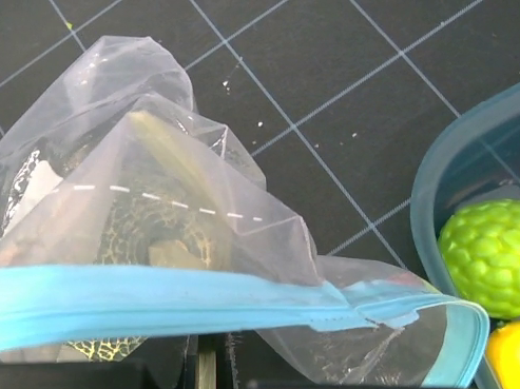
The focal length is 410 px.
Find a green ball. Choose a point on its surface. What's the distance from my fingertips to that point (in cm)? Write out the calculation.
Where the fingertips would meet: at (208, 302), depth ≈ 14.9 cm
Green ball: at (495, 245), depth ≈ 24.2 cm
Forward = object depth - fingertip depth = 24.2 - 14.9 = 9.3 cm
Right of the fingertips ≈ 16.7 cm
Down from the fingertips ≈ -2.2 cm
Total distance = √(forward² + right² + down²) = √(9.3² + 16.7² + (-2.2)²) = 19.2 cm
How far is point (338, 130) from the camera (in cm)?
33.6
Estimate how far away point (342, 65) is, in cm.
34.4
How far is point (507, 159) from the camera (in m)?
0.31
